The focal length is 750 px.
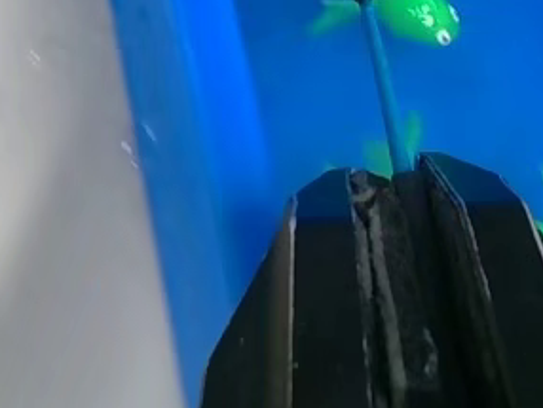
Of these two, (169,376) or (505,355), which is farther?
(169,376)

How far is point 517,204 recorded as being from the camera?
0.072m

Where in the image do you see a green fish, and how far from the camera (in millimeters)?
[414, 8], 193 millimeters

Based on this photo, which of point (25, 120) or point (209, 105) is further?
point (25, 120)

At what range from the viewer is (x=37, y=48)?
0.187 meters

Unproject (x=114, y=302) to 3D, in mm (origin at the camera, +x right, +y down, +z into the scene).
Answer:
(-35, 22, 174)

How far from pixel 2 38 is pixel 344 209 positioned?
0.138m

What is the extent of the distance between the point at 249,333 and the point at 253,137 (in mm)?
53

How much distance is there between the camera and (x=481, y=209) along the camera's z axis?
2.81 inches

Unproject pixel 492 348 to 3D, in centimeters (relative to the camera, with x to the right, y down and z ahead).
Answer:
(1.8, 1.2, 6.0)

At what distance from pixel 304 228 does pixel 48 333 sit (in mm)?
111

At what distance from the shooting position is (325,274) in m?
0.067

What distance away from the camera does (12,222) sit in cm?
17.3

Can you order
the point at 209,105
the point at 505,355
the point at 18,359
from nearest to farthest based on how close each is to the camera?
the point at 505,355
the point at 209,105
the point at 18,359

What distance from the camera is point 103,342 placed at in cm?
17.1

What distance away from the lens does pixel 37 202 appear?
0.176 metres

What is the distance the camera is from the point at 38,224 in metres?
0.175

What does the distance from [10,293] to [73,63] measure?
0.058m
